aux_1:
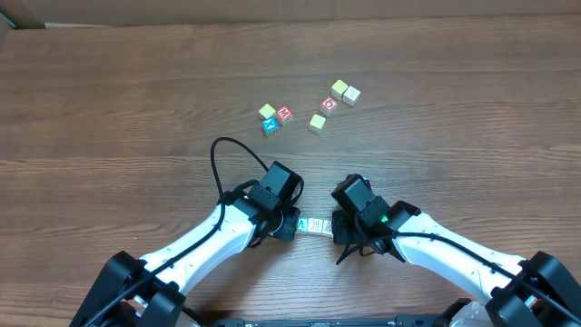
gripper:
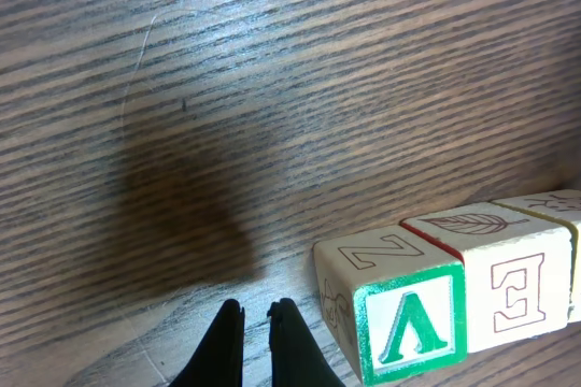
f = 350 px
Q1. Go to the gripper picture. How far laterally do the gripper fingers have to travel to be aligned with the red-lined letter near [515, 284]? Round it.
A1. Right: 7 cm

